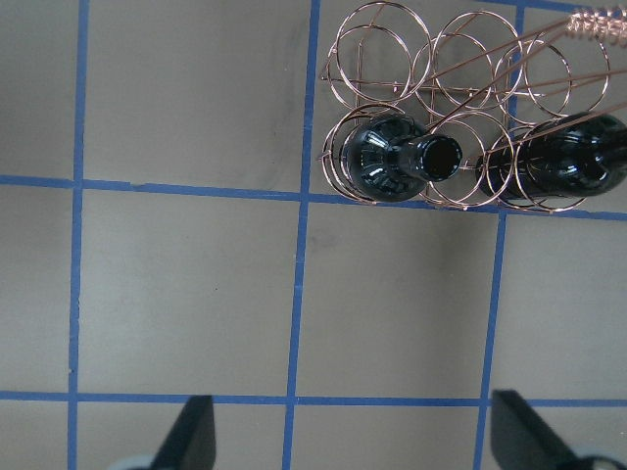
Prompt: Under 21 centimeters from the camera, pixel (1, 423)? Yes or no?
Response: no

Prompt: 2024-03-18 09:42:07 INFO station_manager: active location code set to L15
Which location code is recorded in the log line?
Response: The recorded location code is L15.

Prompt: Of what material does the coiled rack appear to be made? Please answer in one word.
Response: Metal

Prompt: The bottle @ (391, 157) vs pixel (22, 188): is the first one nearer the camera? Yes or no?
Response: yes

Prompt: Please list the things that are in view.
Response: In view are two dark bottles, a coiled wire rack, a pale surface with blue grid lines, and the dark fingers of a gripper.

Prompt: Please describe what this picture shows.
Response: The picture shows a copper-coloured wire rack holding two dark bottles on a pale surface marked with a grid of blue lines, with dark gripper fingers visible at the lower edge.

